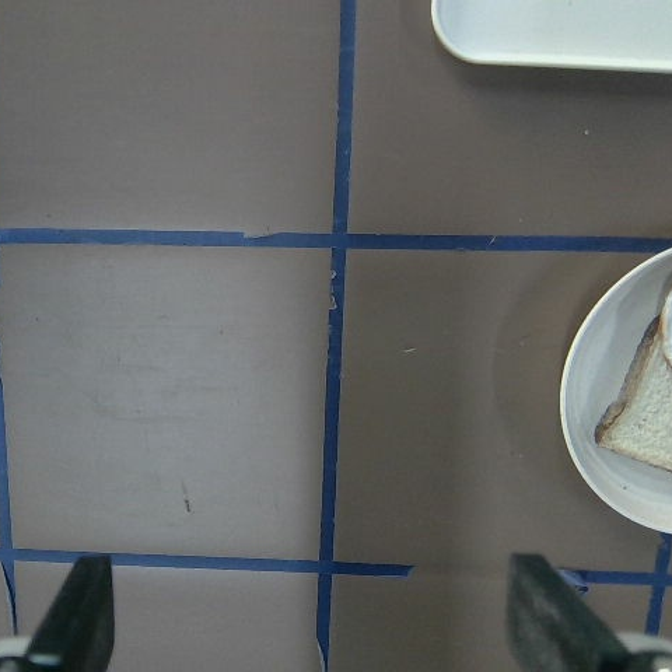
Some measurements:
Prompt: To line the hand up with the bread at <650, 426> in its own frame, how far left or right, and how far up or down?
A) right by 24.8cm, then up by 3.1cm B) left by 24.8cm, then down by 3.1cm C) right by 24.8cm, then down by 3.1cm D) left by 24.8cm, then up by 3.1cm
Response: C

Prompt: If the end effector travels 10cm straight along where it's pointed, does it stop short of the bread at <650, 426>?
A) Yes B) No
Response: A

